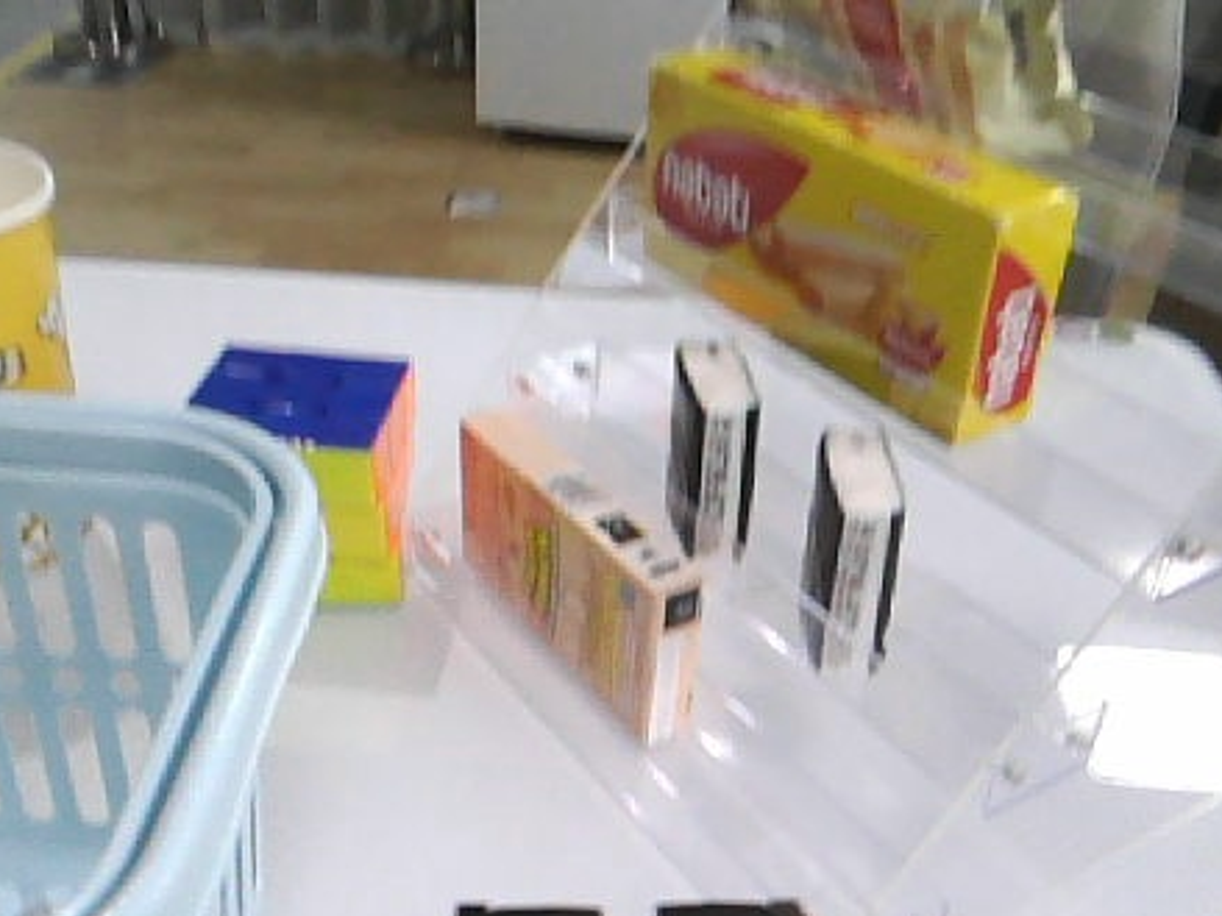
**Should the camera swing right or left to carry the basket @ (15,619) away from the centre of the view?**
right

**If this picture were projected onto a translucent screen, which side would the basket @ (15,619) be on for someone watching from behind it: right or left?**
right

